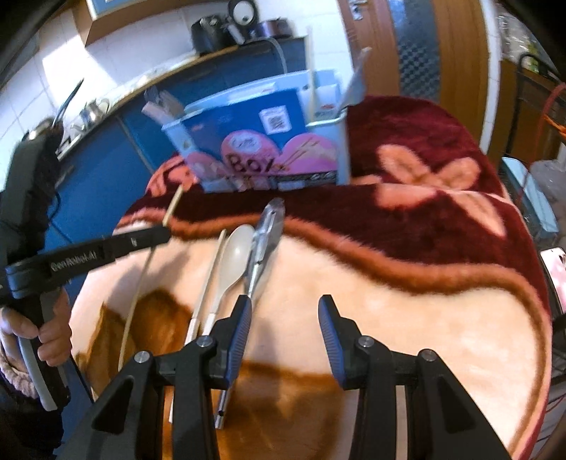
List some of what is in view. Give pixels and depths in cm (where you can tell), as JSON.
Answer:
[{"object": "wooden door", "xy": [424, 46]}, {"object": "box", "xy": [258, 141], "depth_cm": 17.8}]

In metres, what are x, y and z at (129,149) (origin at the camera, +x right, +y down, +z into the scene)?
(-0.505, -0.317, 0.527)

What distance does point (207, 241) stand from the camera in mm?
205

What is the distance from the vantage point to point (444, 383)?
0.160ft

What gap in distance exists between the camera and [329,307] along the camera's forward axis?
0.344 ft

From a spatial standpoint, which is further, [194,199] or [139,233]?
[194,199]

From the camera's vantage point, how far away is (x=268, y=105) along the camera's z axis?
146 mm

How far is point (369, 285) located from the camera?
13.8 centimetres

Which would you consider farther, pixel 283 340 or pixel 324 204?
pixel 324 204

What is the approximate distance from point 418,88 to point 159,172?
54.89 inches

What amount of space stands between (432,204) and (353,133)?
16.4 cm

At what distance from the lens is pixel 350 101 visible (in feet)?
0.43

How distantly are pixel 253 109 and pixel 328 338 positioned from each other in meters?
0.17

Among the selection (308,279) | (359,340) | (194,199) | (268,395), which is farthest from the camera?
(194,199)

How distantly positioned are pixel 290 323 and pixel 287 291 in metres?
0.02

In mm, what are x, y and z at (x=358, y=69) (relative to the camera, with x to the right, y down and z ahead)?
(50, -119, 104)

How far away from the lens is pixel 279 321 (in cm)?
14.1

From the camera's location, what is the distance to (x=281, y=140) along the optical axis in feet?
0.57
